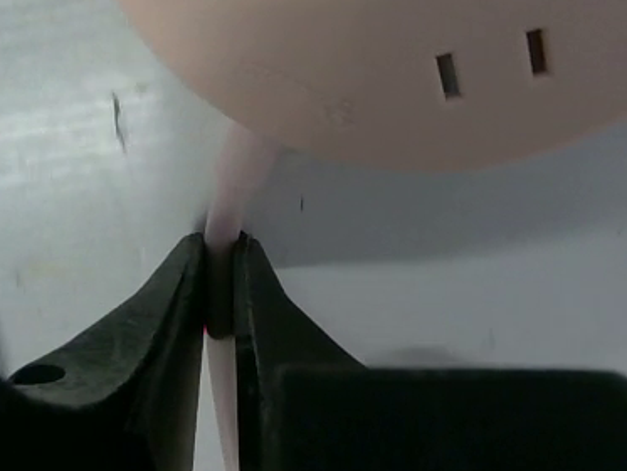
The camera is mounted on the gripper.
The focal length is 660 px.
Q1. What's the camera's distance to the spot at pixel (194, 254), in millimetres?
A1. 133 millimetres

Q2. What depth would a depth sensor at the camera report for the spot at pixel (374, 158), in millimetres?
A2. 96 millimetres

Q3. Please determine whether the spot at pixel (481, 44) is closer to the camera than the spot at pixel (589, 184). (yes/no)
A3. yes

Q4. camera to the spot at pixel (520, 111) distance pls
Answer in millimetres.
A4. 91 millimetres

